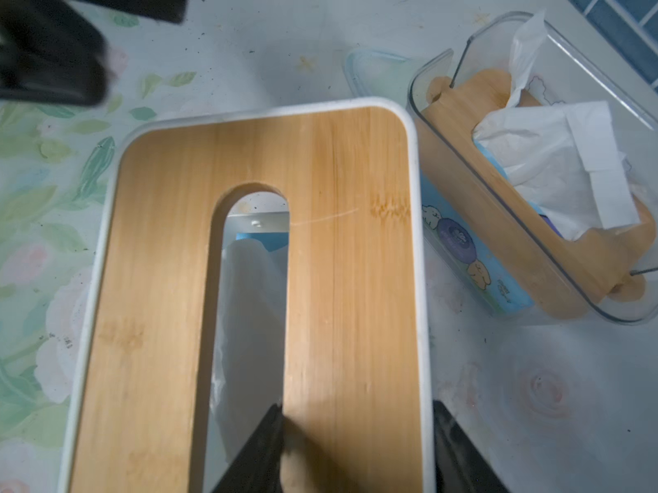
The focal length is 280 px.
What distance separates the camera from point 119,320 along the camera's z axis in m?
0.10

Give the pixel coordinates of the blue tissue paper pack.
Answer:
[250, 277]

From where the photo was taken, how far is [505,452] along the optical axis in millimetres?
210

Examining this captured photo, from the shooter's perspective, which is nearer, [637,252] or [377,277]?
[377,277]

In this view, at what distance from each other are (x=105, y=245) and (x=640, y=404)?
1.271 ft

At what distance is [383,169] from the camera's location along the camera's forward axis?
98mm

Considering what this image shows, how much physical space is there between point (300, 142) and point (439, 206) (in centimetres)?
14.3

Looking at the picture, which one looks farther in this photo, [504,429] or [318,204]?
[504,429]

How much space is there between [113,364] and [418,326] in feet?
0.33

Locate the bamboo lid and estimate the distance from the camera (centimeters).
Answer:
(335, 255), 9.4 centimeters

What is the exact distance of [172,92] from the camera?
326 mm

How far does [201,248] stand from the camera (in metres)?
0.10

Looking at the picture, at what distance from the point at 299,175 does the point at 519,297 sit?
0.18 m

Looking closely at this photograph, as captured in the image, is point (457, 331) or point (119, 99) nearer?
point (457, 331)

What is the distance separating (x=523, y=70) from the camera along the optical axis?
18.5 cm

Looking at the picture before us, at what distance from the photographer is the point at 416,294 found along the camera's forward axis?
3.36 inches

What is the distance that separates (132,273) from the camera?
10.4cm

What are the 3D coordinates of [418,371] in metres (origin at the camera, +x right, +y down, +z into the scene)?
(0.026, 0.034, 0.077)

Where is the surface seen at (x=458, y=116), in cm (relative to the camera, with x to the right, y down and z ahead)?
(10.1, -9.3, 21.0)
